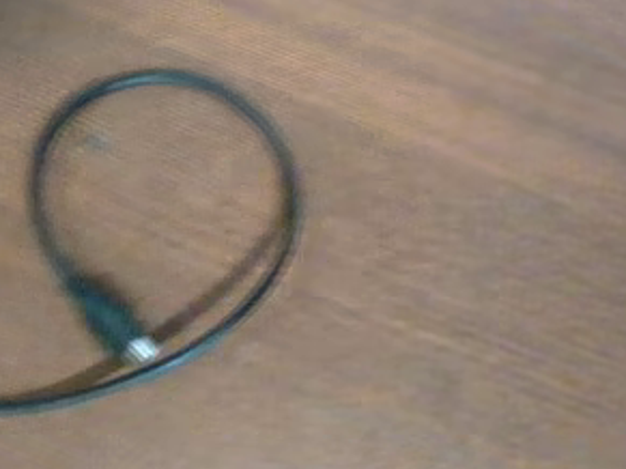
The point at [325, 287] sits 344 millimeters from the camera.
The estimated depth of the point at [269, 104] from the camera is 362 millimeters.
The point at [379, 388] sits 338 millimeters from the camera.
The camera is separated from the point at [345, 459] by 325 millimeters.
